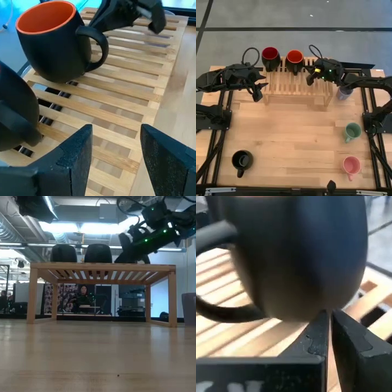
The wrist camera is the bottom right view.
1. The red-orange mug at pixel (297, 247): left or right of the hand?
My answer: left.
